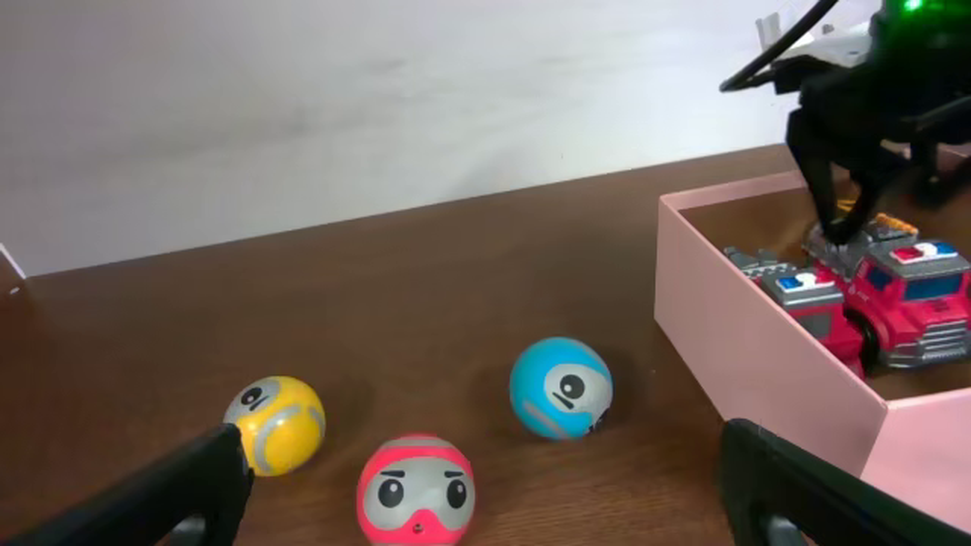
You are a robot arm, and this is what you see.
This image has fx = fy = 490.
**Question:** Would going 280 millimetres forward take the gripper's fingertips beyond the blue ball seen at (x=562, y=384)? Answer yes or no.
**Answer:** Yes

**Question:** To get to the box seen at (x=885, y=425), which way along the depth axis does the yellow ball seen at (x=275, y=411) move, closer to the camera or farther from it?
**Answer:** Closer

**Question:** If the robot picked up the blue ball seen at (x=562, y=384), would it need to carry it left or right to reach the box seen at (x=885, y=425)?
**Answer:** Right

